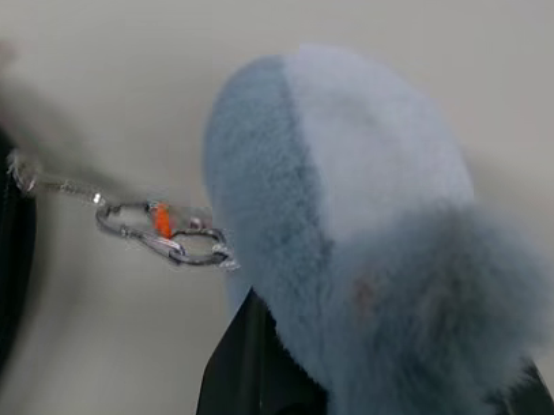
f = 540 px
**Question:** The orange clasp at pixel (158, 225) — depth?
**Answer:** 0.140 m

**Question:** Guess how far the surface at (71, 104) is from the lens.
**Answer:** 0.163 m

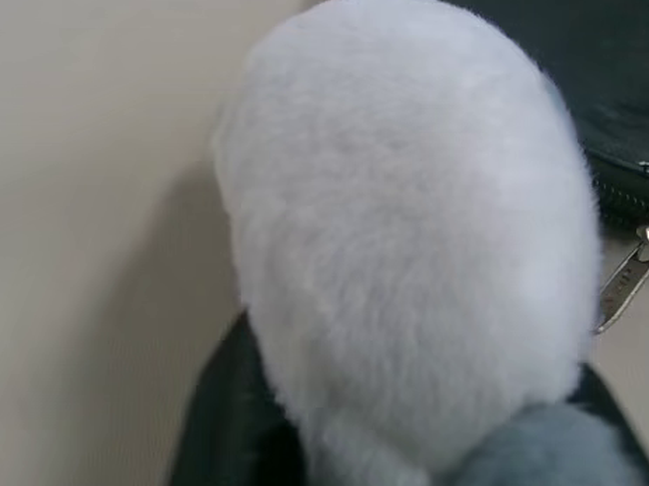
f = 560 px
**Question:** The white fluffy ball at pixel (401, 200) — depth?
**Answer:** 0.060 m

**Question:** Guess how far the surface at (332, 233) is from the lens.
**Answer:** 0.061 m

